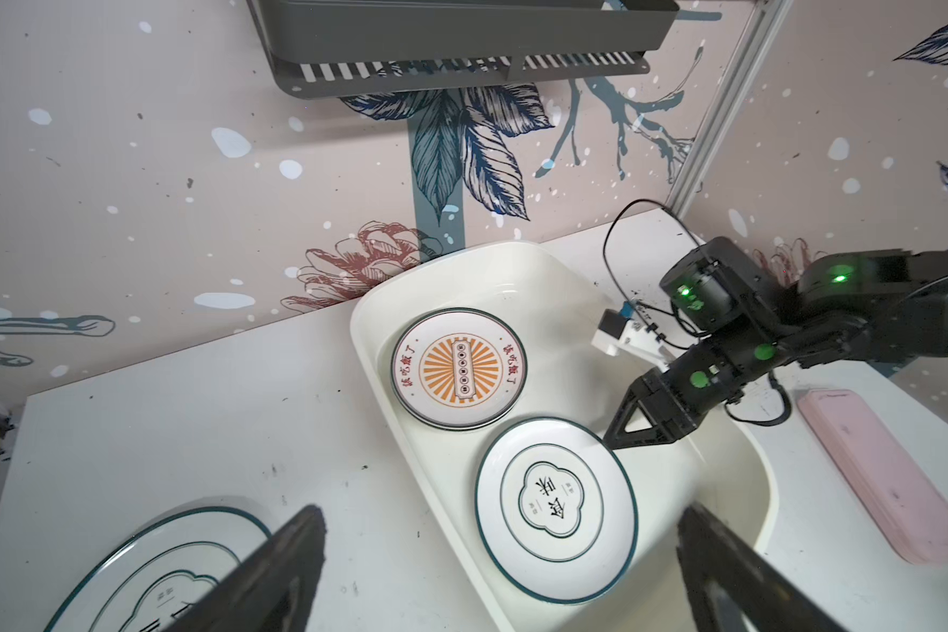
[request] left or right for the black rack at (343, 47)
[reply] Left, I think.
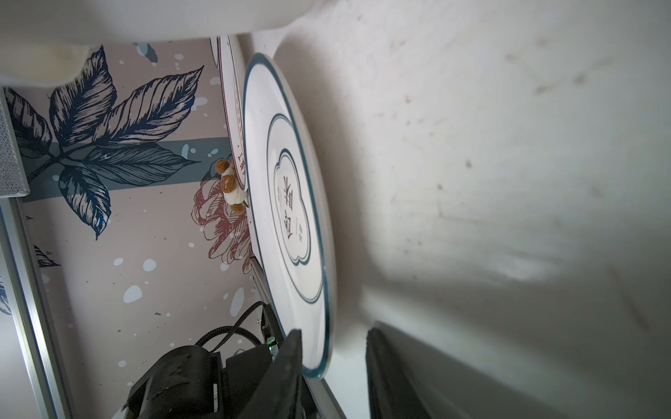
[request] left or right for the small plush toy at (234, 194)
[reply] Left, I think.
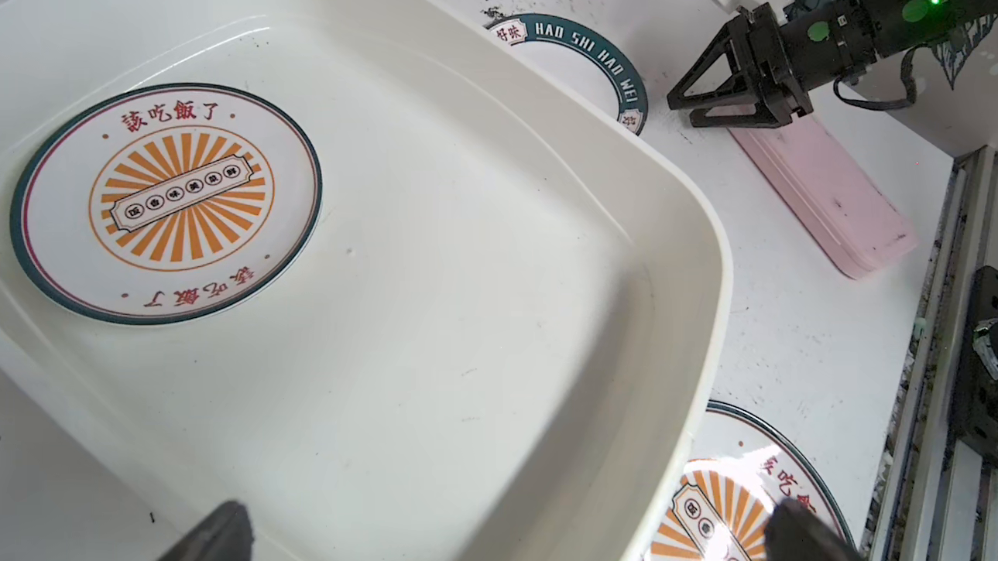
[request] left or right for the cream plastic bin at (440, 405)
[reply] Left, I think.
